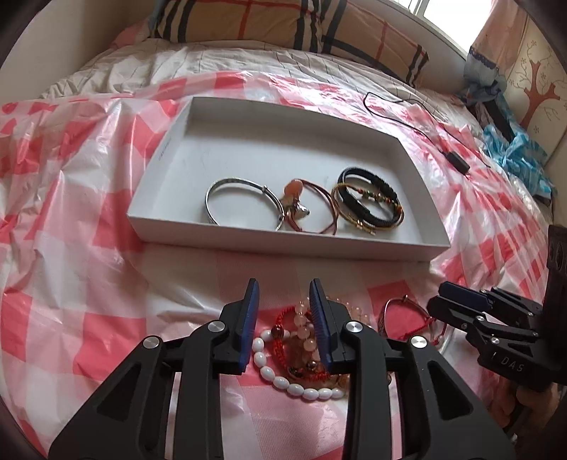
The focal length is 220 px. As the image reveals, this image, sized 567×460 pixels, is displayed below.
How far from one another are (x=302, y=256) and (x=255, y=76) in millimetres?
400

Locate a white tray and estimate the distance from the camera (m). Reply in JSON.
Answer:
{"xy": [170, 149], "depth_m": 0.186}

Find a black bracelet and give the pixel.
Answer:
[375, 184]

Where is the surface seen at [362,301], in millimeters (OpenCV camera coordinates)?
(64, 56, 158)

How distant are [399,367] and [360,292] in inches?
4.01

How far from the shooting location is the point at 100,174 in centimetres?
15.1

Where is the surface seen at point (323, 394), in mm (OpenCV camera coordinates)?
(25, 101, 104)

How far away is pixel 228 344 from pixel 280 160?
7.73 inches

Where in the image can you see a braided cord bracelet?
(389, 205)

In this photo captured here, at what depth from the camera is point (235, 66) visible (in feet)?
1.427

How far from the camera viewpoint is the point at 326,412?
0.308 ft

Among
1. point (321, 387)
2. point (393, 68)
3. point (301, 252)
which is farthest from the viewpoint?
point (393, 68)

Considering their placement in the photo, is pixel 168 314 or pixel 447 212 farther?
pixel 447 212

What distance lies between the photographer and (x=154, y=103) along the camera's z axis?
225mm

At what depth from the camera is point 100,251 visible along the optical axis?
12.9cm

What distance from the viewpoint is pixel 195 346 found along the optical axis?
0.065 meters

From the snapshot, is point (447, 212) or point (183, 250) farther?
point (447, 212)

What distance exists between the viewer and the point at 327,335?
76 mm

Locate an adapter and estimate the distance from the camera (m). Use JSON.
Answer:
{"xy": [457, 161], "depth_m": 0.386}

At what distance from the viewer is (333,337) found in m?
0.074

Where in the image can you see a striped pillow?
(283, 21)

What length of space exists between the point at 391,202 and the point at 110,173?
0.302 meters

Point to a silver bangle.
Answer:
(226, 184)
